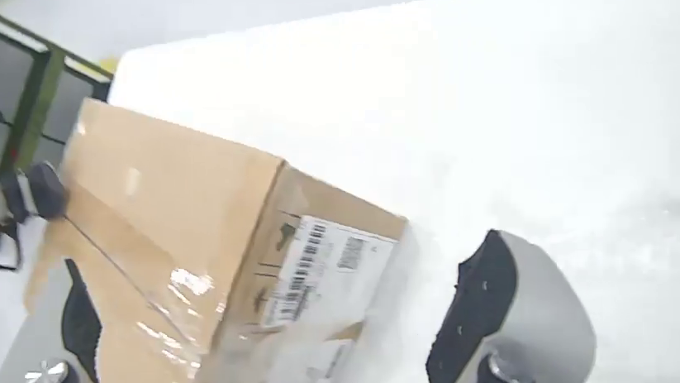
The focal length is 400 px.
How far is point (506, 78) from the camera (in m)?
0.298
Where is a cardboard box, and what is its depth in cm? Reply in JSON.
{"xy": [230, 275], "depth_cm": 22.1}
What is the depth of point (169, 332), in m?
0.248
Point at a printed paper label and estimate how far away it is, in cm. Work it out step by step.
Location: (334, 265)
Edges: (311, 323), (349, 227)
Span in pixels = sqrt((349 - 311)^2 + (323 - 227)^2) = 103 px
Actual span: about 7.4 cm
Depth = focal length * actual span / span in pixels = 400 * 7.4 / 103 = 28.7 cm
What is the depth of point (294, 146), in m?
0.430
